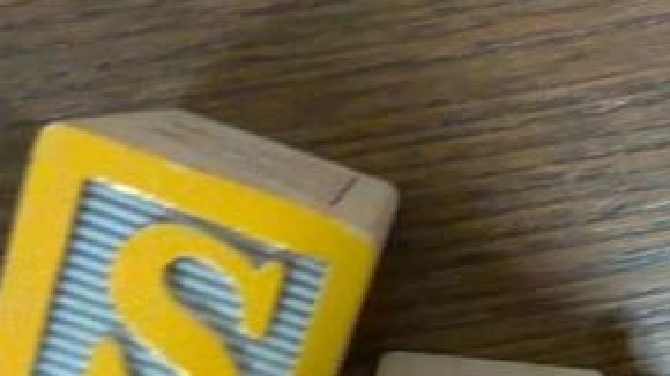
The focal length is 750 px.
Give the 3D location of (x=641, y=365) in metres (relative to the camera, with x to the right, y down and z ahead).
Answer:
(0.041, 0.024, 0.095)

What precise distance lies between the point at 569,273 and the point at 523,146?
0.059 feet

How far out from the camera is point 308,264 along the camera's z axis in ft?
0.22

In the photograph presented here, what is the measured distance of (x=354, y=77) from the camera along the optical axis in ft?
0.31

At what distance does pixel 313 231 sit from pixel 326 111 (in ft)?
0.11

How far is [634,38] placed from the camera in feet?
0.29

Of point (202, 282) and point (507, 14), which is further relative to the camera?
point (507, 14)

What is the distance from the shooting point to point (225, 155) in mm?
77

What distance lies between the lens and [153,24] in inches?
3.89

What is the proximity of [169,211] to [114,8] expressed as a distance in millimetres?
42

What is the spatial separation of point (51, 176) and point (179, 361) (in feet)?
0.06

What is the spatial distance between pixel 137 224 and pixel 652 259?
6.4 centimetres

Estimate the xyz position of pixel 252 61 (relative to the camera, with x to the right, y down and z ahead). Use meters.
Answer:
(-0.010, -0.016, 0.097)

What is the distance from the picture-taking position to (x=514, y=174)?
0.09 meters

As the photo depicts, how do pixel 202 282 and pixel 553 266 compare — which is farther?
pixel 553 266

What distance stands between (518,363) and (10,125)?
2.86 inches

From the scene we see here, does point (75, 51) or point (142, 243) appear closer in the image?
point (142, 243)

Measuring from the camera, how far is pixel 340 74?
0.10 meters

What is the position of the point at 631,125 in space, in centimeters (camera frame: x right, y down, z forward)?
(3.8, -0.8, 9.1)

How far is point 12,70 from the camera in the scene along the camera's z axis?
0.10 meters

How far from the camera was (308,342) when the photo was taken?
0.221 ft
